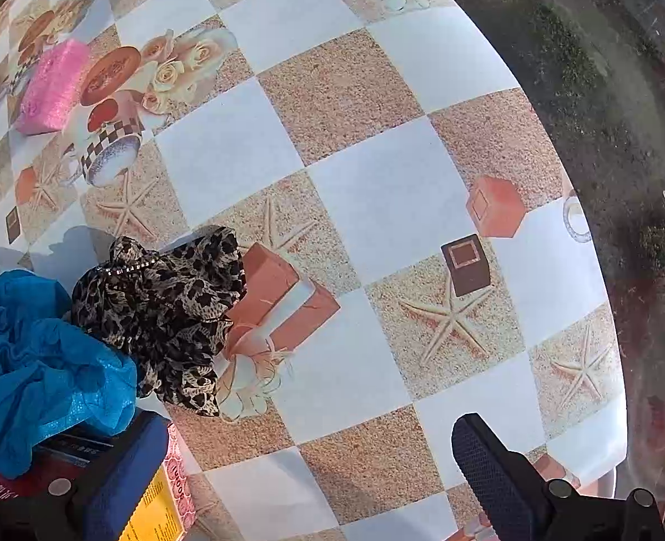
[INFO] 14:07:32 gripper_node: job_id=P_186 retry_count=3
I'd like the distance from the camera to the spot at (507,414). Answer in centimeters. around 15.2 cm
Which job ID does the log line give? The job ID in the log line is P_186.
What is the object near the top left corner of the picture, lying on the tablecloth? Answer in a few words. A pink sponge
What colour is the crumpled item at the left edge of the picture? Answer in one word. Blue
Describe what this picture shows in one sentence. A gripper hovers over a table with a checkered, starfish-patterned tablecloth, on which lie a pink sponge, a bunched leopard-print fabric item, a crumpled blue item and a colourful box or packet.
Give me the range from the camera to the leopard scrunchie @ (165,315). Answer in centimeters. around 15.2 cm
